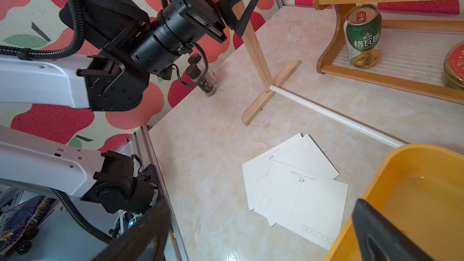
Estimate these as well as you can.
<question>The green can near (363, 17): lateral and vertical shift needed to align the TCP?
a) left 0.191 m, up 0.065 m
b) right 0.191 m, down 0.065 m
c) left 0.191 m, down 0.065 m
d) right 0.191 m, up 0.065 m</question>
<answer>d)</answer>
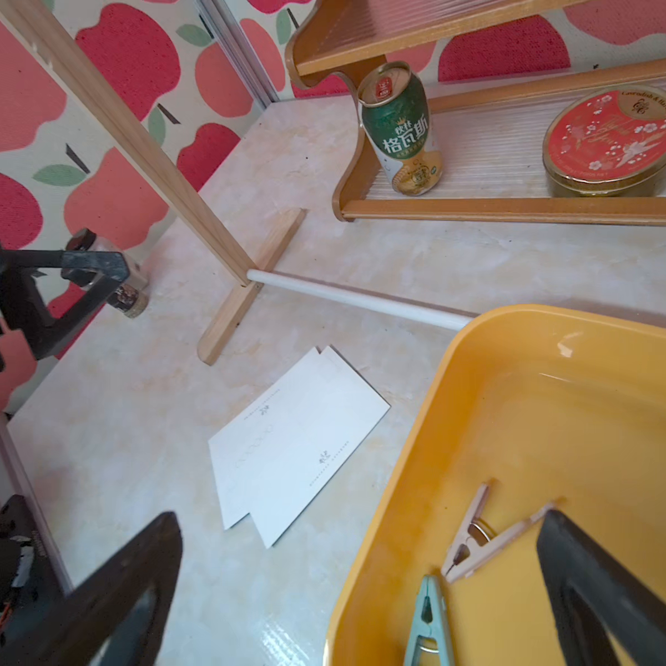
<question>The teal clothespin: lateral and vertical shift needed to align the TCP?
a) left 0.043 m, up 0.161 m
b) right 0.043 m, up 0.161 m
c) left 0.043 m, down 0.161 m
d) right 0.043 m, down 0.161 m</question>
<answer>d)</answer>
